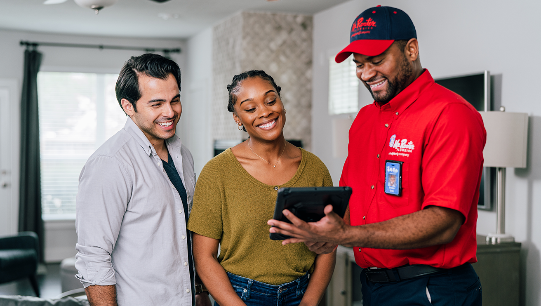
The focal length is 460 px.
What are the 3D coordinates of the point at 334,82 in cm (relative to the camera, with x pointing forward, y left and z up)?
(464, -65, 72)

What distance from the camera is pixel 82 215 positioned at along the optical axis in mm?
1421

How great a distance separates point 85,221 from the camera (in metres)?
1.42

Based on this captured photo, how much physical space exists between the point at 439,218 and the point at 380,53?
51 centimetres

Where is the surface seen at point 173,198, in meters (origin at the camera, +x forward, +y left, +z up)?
(1.58, 0.34, -0.16)

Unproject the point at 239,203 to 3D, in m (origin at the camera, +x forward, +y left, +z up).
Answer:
(1.55, 0.10, -0.17)

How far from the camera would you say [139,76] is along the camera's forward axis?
156 cm

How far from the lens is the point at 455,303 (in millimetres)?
1381

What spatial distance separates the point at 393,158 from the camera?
4.74 ft

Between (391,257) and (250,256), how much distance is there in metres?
0.46

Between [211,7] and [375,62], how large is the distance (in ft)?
12.1

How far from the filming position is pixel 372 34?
1.38m

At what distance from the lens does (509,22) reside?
2.77 meters

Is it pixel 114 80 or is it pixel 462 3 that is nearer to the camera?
pixel 462 3

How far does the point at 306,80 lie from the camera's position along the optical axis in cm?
510

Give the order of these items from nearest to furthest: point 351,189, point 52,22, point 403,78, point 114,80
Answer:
point 351,189 < point 403,78 < point 52,22 < point 114,80

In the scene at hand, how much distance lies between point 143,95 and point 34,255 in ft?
13.0

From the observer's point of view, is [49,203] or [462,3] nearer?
[462,3]

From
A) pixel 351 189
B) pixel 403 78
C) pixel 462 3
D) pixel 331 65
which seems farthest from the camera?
pixel 331 65

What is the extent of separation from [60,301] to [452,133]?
1.94 m

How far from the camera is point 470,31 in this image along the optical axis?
3061 mm

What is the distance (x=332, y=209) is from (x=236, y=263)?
0.48 meters

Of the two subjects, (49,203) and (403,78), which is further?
(49,203)
